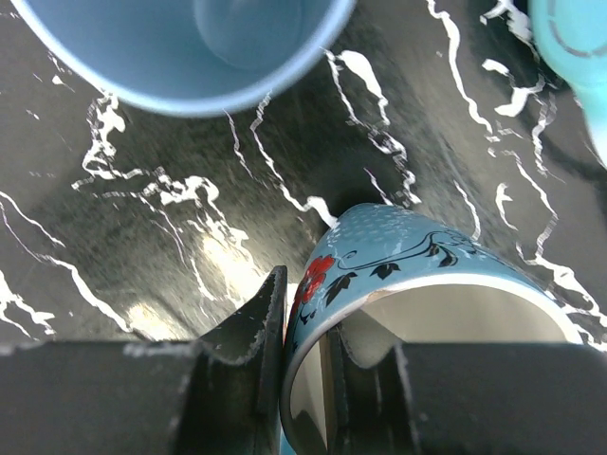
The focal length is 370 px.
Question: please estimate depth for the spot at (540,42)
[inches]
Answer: Somewhere near 6.1 in.

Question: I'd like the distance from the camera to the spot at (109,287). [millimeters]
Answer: 218 mm or so.

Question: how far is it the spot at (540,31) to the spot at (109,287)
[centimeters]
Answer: Somewhere around 25.2 cm.

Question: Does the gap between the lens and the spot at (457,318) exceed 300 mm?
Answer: no

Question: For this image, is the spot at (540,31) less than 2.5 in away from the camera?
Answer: no

